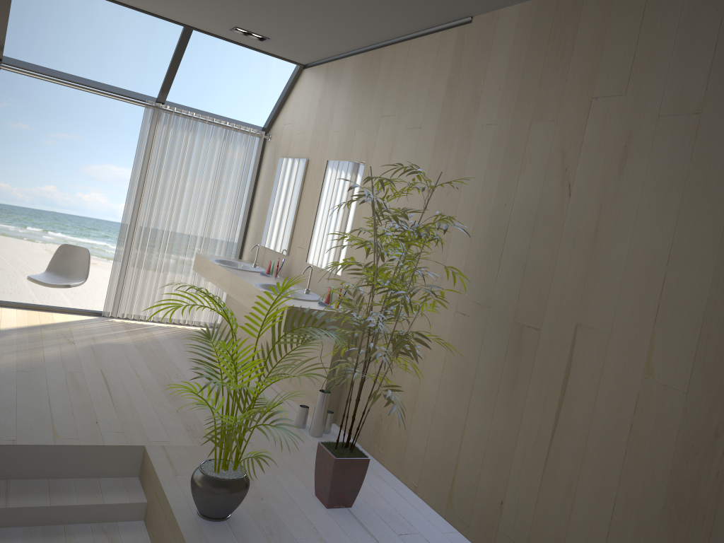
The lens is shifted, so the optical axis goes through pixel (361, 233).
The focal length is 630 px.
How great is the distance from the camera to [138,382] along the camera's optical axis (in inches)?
170

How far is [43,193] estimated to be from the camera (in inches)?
582

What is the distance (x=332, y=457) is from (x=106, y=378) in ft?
6.62

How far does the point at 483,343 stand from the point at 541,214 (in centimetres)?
73

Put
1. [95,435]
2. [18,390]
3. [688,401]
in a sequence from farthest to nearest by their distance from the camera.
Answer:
1. [18,390]
2. [95,435]
3. [688,401]

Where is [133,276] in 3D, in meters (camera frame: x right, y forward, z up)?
(-2.19, 5.99, -0.41)

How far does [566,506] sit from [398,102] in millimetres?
2766

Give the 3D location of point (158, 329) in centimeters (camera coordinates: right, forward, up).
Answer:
(-194, 595, -91)

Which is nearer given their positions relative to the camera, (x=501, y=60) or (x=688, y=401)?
(x=688, y=401)

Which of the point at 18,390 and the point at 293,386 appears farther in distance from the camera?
the point at 293,386

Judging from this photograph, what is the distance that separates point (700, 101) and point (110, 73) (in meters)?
15.1

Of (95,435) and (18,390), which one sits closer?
(95,435)

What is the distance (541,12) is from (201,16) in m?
2.92

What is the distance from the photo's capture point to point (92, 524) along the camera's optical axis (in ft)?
9.73

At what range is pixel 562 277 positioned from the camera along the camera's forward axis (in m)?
2.83

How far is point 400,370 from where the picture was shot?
3781mm

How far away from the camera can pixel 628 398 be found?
2.45 m

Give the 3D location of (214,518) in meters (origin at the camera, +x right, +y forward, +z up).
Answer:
(-0.64, 2.70, -1.23)

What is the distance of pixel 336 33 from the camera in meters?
4.72

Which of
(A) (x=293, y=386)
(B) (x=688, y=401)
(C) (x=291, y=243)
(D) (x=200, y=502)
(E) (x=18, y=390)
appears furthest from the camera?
(C) (x=291, y=243)

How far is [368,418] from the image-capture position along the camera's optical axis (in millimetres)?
3993

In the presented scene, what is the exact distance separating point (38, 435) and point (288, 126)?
3.66 meters

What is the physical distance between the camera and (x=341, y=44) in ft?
16.4
